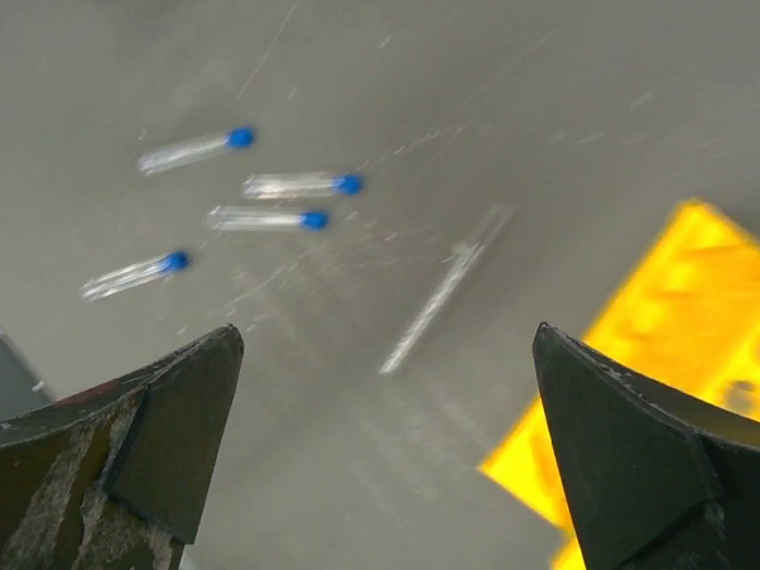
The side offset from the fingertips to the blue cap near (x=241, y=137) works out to 112 mm to the left.
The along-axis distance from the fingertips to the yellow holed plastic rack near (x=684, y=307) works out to 107 mm.
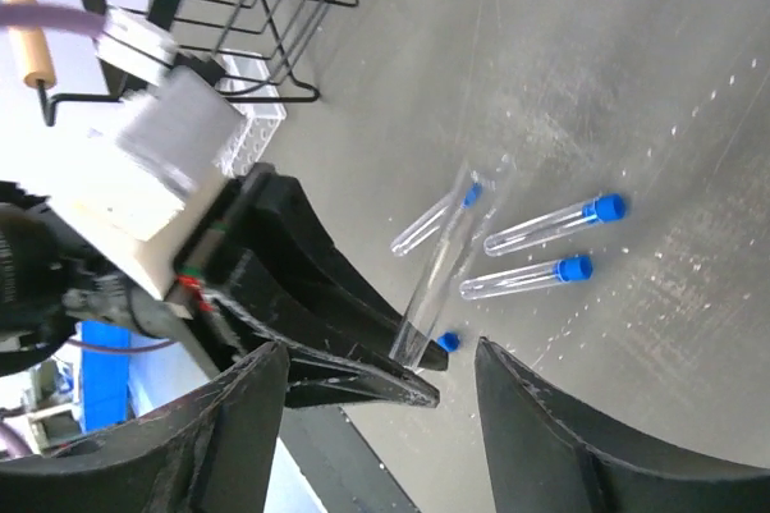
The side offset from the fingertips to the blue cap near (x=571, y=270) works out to 96 mm to the right.
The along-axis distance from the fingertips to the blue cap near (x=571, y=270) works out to 92 mm.
